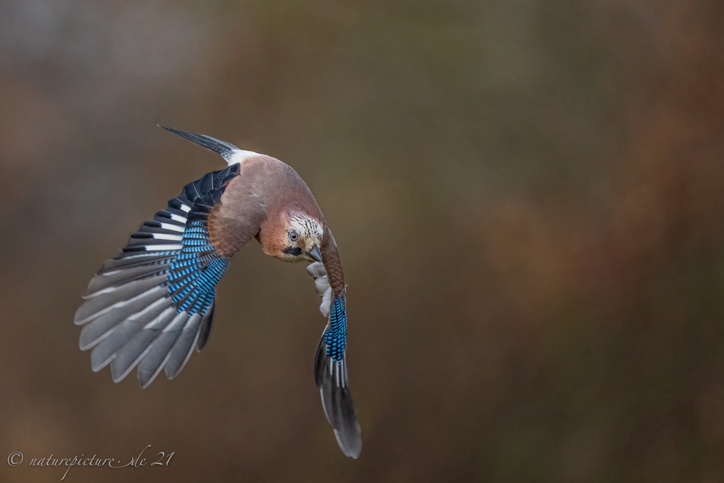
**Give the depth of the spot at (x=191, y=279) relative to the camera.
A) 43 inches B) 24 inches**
B)

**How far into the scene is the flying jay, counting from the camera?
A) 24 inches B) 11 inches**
A)

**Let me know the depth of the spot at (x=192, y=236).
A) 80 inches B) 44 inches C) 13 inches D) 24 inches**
D)

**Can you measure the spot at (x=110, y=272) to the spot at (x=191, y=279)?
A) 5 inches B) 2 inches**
B)

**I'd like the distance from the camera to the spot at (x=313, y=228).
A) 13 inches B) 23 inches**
B)

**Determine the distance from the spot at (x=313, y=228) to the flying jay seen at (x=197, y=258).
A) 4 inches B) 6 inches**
A)

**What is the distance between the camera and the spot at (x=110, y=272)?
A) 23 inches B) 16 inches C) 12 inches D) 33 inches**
A)

